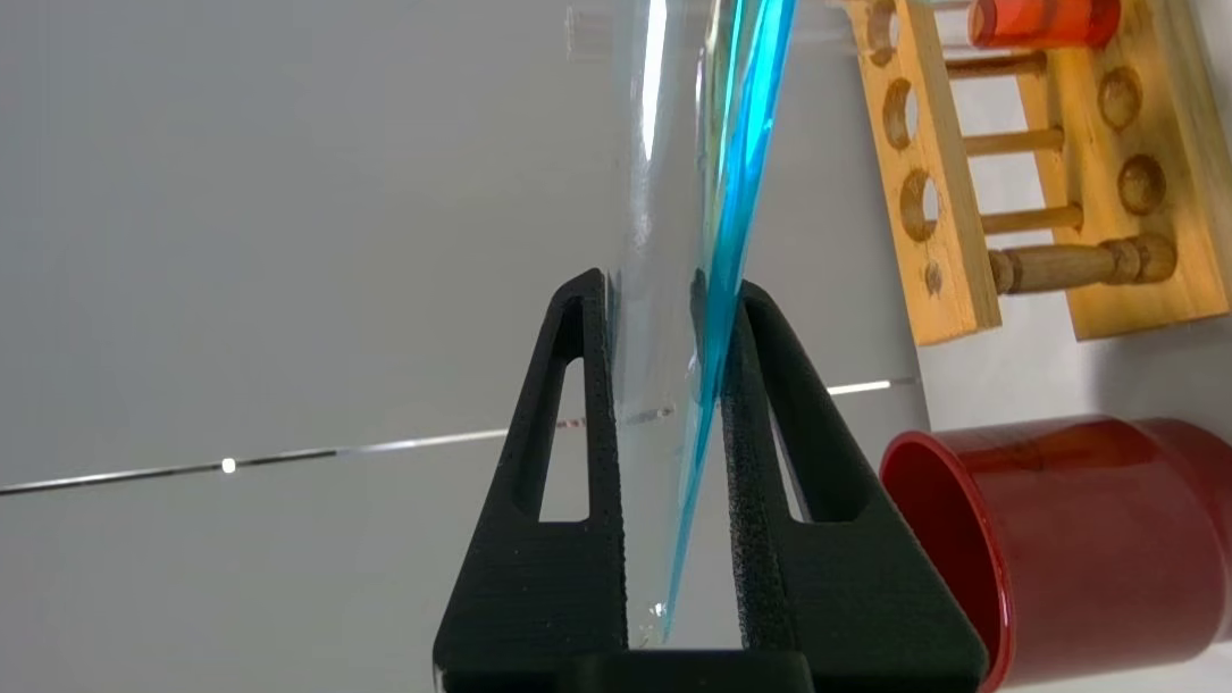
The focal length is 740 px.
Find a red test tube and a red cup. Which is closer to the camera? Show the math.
Red test tube: at (1059, 18), depth ≈ 23.0 cm
Red cup: at (1099, 527), depth ≈ 20.5 cm
Comparison: 20.5 < 23.0
Answer: red cup
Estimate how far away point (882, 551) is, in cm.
7.6
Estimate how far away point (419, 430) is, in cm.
42.5
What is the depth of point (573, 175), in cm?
44.4
